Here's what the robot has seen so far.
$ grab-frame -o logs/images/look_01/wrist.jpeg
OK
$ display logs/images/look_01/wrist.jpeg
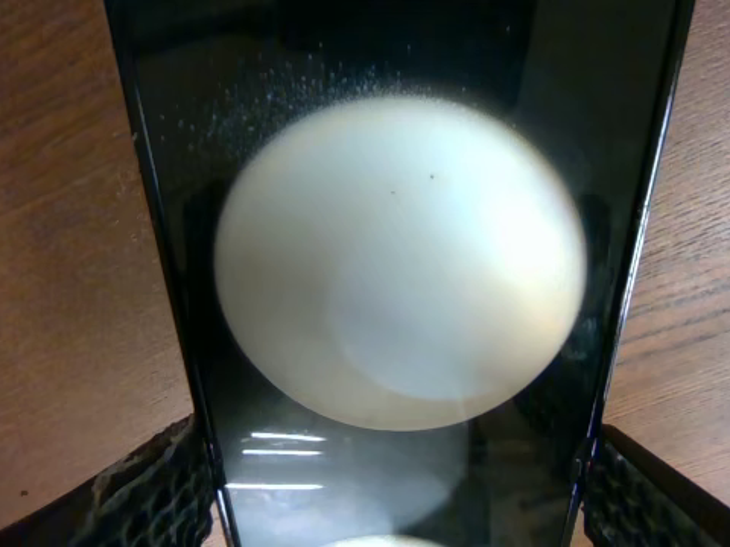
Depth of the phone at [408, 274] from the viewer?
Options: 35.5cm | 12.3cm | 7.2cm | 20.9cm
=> 7.2cm
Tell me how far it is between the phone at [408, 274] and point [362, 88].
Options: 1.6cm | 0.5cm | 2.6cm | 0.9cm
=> 2.6cm
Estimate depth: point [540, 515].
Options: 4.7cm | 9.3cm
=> 9.3cm
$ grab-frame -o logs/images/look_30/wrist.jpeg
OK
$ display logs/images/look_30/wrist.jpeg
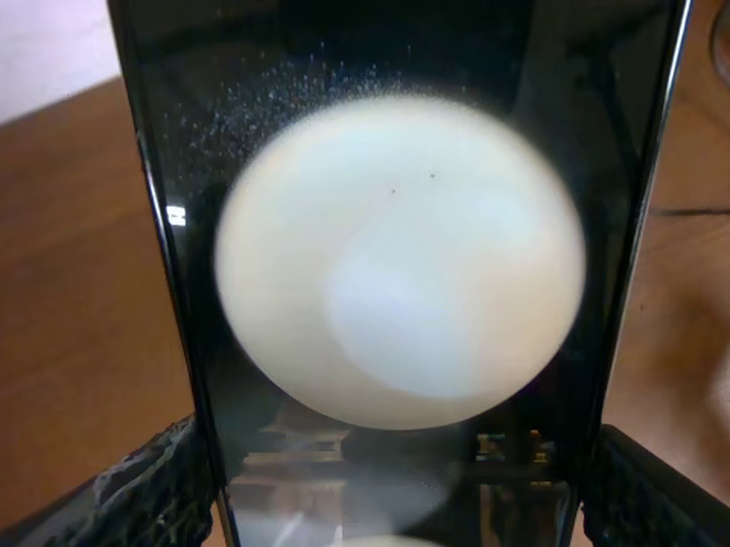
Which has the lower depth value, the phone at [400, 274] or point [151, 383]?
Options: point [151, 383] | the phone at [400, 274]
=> the phone at [400, 274]
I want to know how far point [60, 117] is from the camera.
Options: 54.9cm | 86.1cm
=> 54.9cm
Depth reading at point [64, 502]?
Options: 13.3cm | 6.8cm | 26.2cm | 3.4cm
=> 6.8cm
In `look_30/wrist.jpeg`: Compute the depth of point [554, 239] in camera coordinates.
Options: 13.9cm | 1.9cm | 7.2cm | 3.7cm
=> 7.2cm
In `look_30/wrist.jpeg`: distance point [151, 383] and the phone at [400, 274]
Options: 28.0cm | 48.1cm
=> 48.1cm
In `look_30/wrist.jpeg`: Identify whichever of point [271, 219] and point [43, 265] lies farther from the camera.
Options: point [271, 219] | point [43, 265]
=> point [43, 265]
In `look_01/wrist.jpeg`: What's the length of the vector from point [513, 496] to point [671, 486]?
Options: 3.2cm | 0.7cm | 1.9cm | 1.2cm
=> 3.2cm
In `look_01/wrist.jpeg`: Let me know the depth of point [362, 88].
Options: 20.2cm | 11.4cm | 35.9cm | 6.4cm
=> 6.4cm
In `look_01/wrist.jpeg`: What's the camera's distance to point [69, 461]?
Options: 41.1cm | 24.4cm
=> 24.4cm
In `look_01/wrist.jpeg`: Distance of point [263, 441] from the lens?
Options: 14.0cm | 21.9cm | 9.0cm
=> 9.0cm
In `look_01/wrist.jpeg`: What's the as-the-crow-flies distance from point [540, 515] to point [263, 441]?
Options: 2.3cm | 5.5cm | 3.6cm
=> 5.5cm
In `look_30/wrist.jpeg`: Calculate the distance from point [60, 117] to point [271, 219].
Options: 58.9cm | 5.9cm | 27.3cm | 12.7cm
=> 58.9cm
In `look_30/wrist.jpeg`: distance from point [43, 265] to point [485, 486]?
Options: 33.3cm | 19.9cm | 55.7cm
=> 55.7cm
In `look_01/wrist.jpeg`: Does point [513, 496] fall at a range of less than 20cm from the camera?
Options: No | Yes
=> Yes
